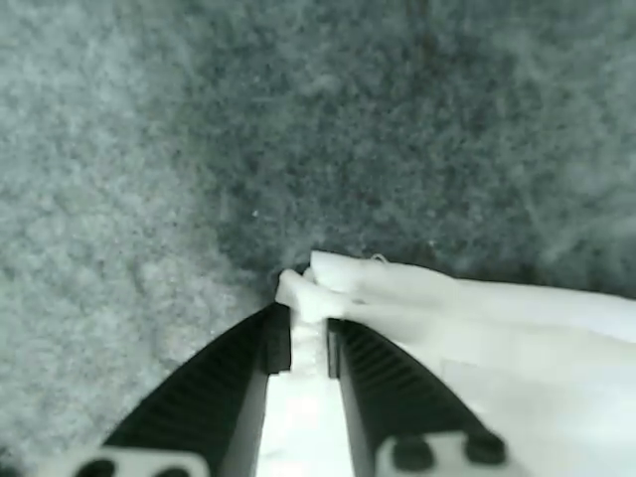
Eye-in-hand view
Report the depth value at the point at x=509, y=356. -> 13.8 cm.
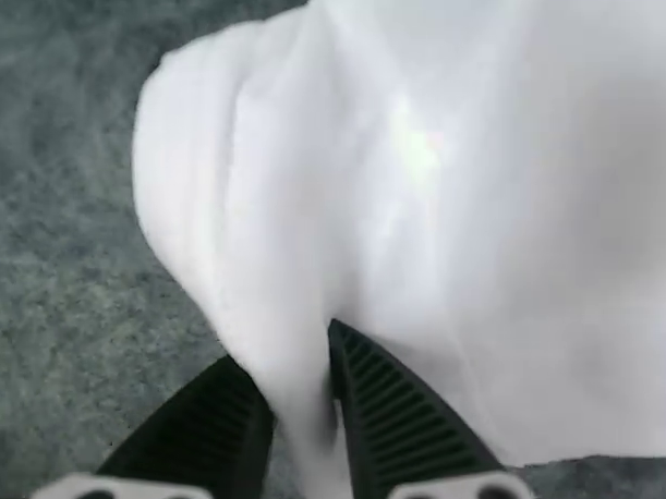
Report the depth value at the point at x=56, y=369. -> 12.3 cm.
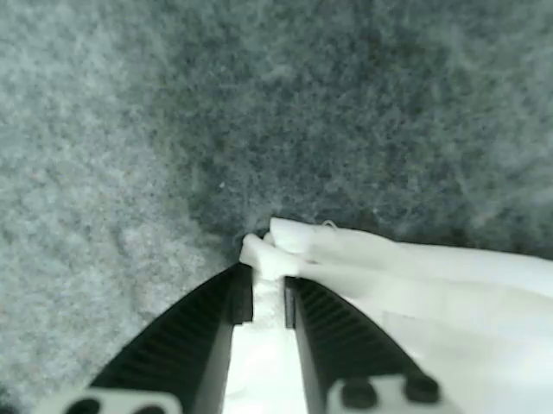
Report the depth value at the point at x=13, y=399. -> 18.1 cm.
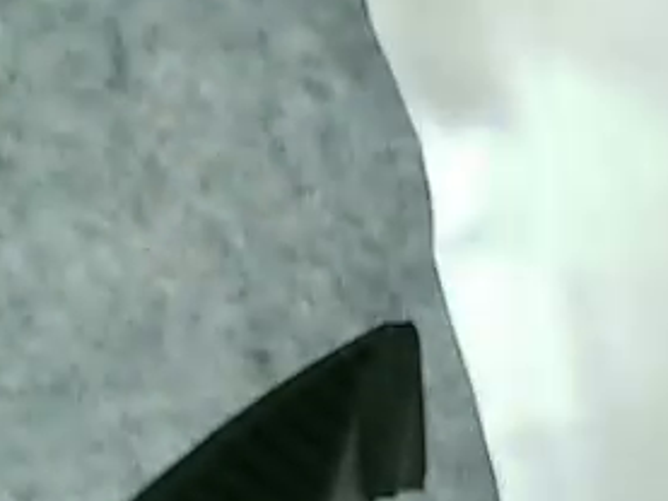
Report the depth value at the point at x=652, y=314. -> 17.1 cm.
